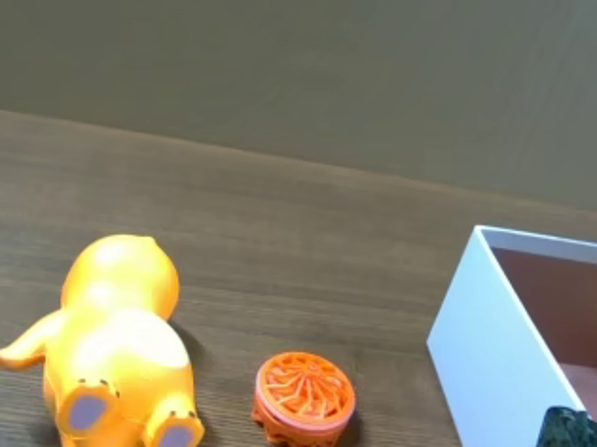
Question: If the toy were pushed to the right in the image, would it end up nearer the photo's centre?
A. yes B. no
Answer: A

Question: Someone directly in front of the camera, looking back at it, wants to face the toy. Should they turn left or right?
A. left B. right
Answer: B

